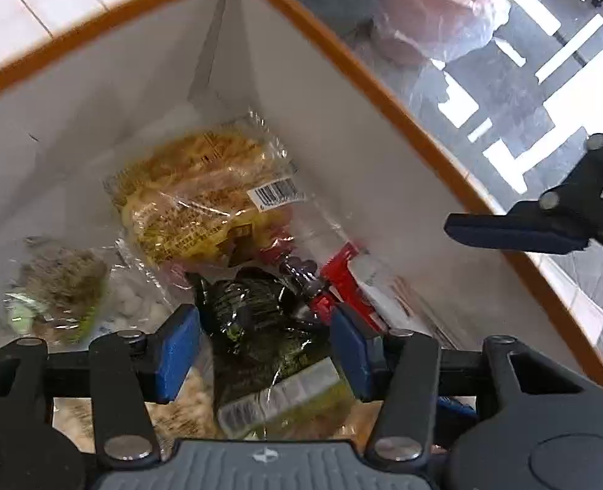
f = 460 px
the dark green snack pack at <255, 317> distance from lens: 21.8 centimetres
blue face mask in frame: no
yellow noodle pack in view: yes
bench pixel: not in view
